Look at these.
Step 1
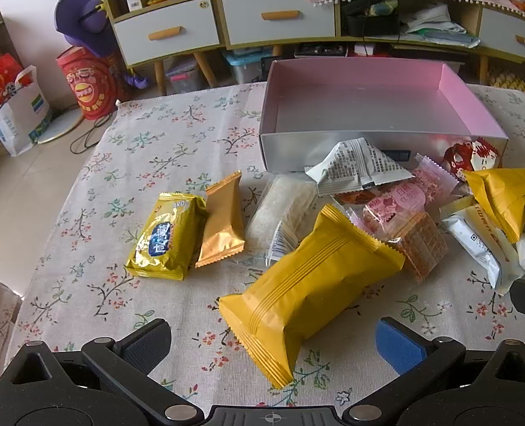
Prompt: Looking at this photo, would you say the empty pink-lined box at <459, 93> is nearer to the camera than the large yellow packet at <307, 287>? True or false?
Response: false

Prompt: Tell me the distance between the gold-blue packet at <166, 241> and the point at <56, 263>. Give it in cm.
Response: about 15 centimetres

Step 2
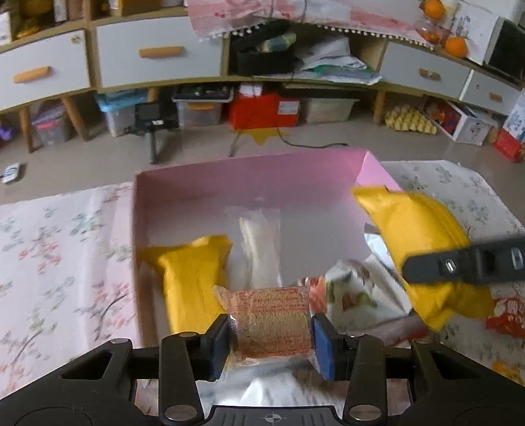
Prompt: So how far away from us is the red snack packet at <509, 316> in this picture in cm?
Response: about 22 centimetres

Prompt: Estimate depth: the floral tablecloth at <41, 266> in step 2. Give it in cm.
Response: about 24 centimetres

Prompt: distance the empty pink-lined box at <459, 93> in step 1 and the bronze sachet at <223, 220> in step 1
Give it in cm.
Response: about 34 centimetres

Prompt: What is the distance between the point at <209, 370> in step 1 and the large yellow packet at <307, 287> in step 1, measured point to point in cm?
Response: about 9 centimetres

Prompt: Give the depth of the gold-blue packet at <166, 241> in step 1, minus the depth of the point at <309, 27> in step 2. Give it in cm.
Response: -67 centimetres

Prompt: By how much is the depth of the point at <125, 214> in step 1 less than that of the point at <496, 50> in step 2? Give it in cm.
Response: 61 centimetres

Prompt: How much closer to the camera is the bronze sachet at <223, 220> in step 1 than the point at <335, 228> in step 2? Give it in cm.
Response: 6 centimetres

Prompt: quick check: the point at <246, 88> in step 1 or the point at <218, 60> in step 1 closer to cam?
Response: the point at <246, 88> in step 1

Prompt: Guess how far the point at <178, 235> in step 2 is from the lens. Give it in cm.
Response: about 28 centimetres

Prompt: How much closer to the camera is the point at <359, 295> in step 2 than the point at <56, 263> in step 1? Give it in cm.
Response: 7 centimetres

